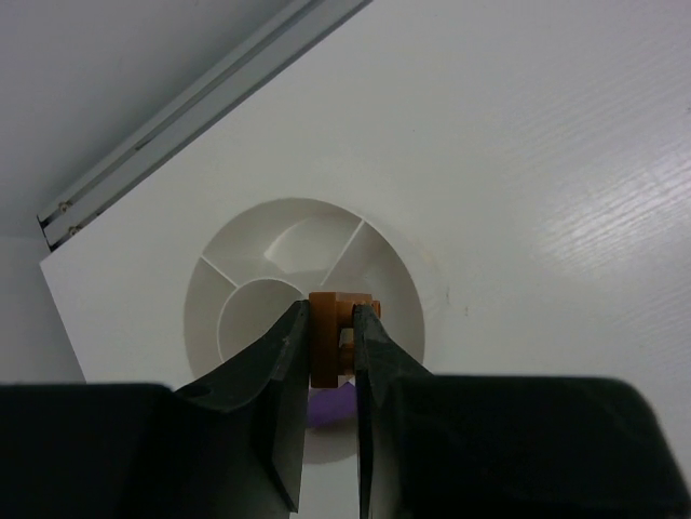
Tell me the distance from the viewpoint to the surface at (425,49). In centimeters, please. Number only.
29.7

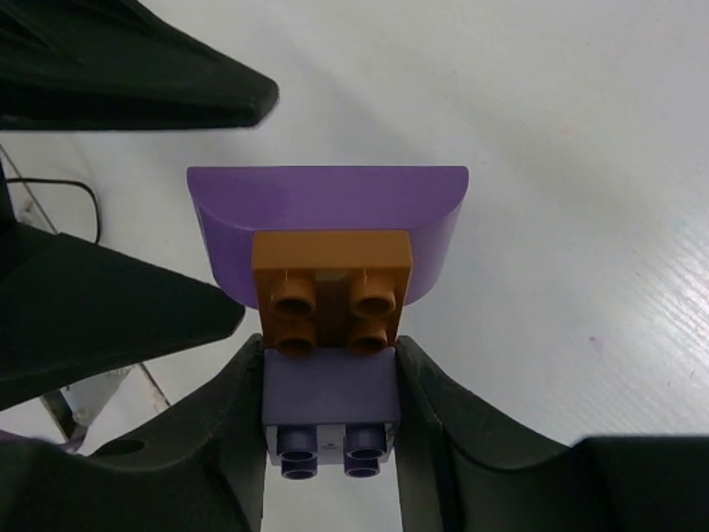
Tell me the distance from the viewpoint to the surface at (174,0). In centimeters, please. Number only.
39.0

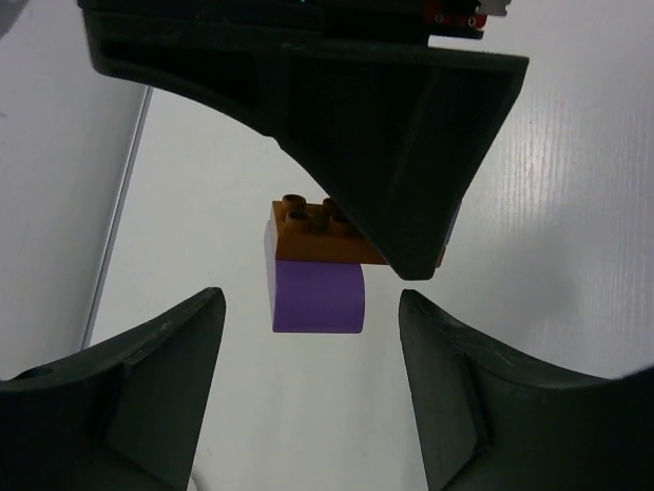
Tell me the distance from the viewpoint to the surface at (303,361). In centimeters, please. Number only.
36.2

